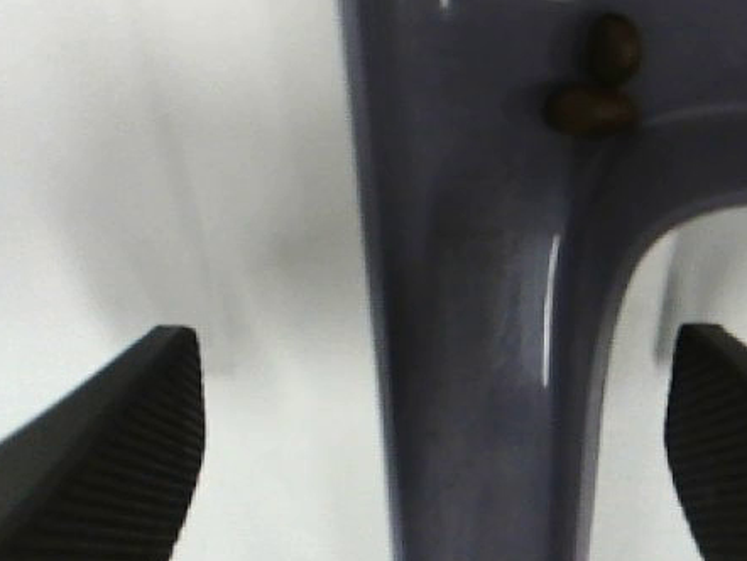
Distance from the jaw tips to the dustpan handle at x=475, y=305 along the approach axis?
~2.9 cm.
